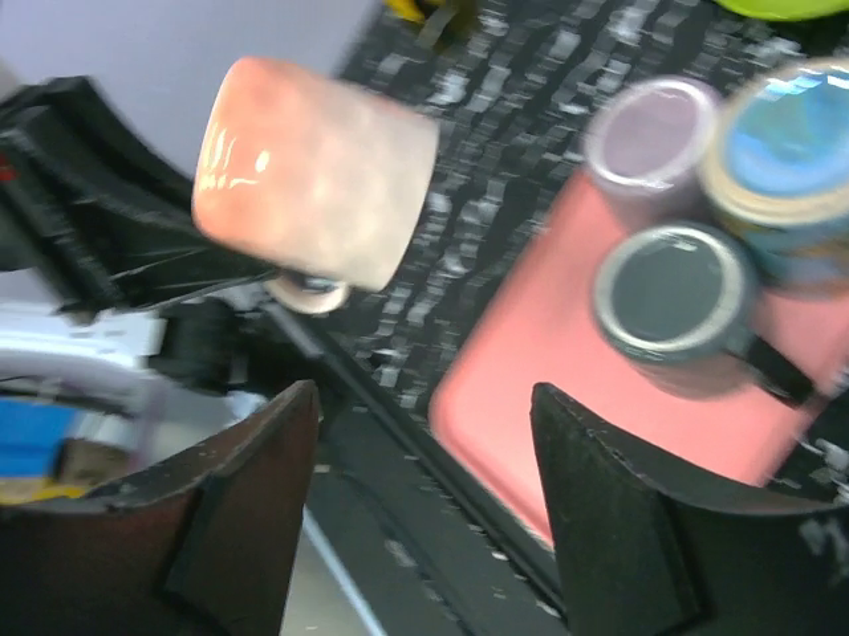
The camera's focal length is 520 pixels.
Operator: If the robot picked up the mug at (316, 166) and carried it to the pink tray at (535, 337), would that object end up farther from the camera or closer to it than where it started?
Robot: Farther
Operator: Taking the mug as the fixed target, in which direction, right or left, must the pink tray at (535, 337) travel within the frame?
Robot: Left
Operator: In this gripper camera view, is the mug narrow enough to fit between fingers that open to 14 cm?
Robot: Yes
Operator: What vertical direction in the picture is the pink tray at (535, 337) from the mug, up or down?
Robot: Down
